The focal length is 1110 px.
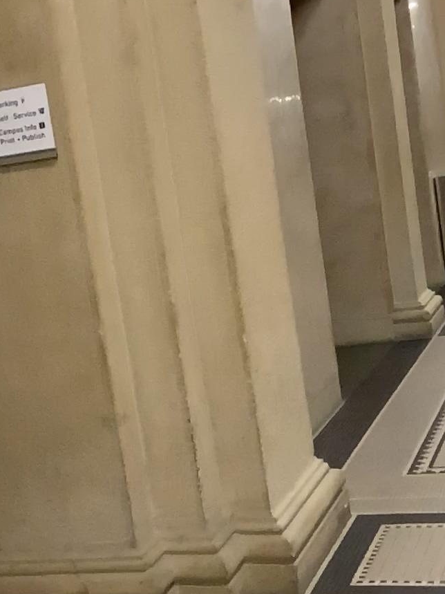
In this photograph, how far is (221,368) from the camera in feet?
12.5

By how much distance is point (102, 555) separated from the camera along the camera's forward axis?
366 centimetres

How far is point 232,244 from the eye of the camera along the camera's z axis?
3.80 meters

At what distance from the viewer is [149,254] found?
3670 millimetres

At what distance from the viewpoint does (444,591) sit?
3.59 meters

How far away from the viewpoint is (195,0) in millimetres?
3696

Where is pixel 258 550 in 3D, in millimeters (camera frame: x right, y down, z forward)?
(119, 853, 3736)

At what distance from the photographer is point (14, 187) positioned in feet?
11.5

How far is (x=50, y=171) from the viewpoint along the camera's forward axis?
11.4 ft

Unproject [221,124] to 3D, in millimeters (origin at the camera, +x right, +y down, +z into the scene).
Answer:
(-3, -576, 3703)

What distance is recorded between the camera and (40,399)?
3.62m
